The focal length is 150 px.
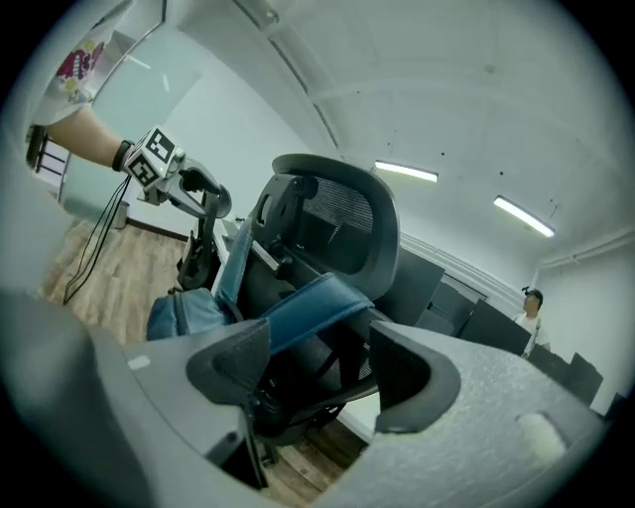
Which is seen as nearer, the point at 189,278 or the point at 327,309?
the point at 327,309

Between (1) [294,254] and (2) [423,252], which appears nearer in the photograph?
(1) [294,254]

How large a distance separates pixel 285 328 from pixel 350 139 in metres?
3.670

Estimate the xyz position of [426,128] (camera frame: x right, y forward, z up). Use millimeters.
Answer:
(1628, 1606, 1805)

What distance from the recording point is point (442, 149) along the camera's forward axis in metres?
1.738

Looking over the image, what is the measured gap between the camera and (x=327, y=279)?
183 mm

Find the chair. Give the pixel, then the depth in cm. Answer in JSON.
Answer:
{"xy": [337, 219], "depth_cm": 21.1}

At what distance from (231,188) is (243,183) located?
20.0 cm

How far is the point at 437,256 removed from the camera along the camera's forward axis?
2.724 m

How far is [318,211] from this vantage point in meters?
0.222

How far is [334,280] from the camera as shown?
0.182 metres

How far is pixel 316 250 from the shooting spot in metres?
0.235

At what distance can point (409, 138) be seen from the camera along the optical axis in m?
1.971

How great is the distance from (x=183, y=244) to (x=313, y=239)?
2545 mm

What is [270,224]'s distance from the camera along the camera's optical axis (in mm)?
203

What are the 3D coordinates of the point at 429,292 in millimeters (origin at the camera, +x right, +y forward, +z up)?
(407, 466, -162)

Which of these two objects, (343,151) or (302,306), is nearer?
(302,306)

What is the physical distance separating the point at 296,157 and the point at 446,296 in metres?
1.043
